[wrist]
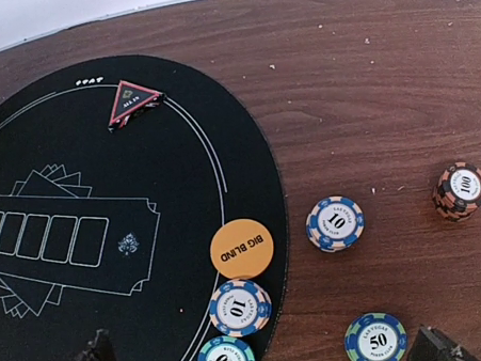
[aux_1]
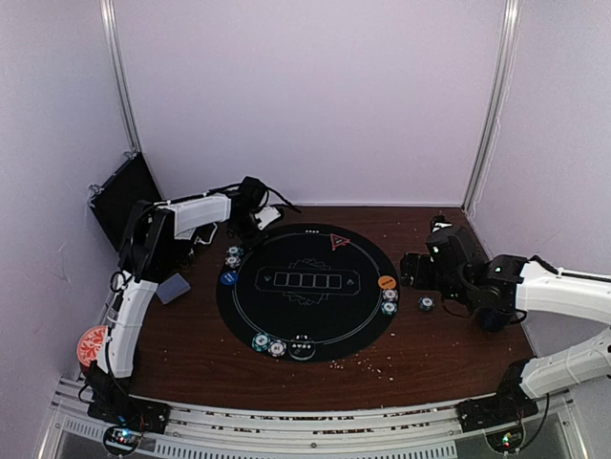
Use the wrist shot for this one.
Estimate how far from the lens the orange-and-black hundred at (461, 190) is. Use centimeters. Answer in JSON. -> {"result_cm": 24.4}
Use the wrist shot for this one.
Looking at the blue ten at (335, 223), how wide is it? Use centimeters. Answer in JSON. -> {"result_cm": 4.4}
